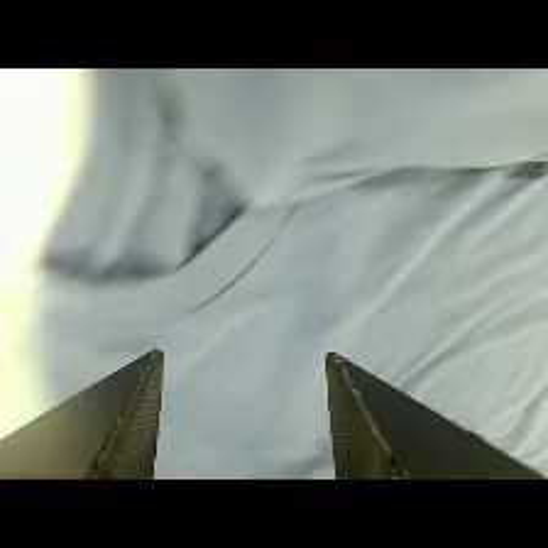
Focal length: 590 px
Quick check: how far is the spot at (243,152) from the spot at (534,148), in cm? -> 16.7
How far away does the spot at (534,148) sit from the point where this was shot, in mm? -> 308
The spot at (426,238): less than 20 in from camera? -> Yes.
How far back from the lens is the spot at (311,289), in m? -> 0.294
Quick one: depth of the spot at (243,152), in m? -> 0.240
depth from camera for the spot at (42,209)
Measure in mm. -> 219
